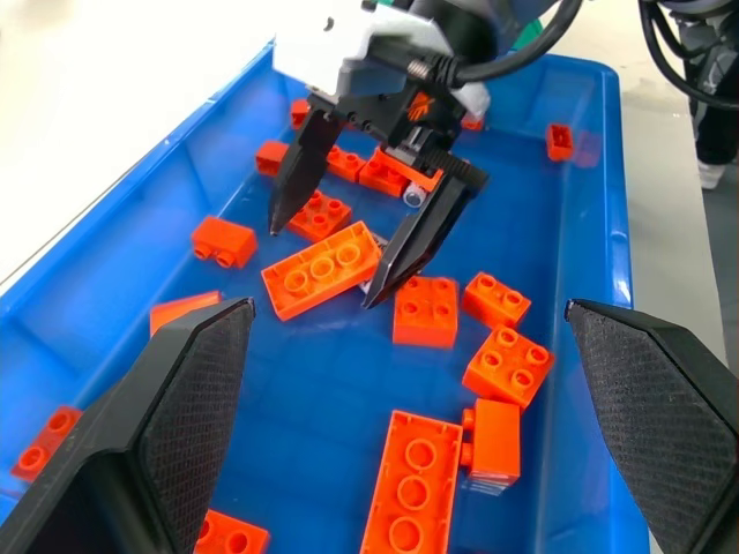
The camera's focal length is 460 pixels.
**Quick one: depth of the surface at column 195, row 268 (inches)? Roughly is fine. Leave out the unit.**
10

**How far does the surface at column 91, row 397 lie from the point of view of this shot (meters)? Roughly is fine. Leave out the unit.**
0.20

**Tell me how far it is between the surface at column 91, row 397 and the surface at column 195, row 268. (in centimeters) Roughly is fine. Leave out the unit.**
8

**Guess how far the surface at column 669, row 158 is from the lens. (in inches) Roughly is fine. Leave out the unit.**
13

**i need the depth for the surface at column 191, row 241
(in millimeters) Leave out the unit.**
248

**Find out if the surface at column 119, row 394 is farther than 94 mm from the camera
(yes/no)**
no

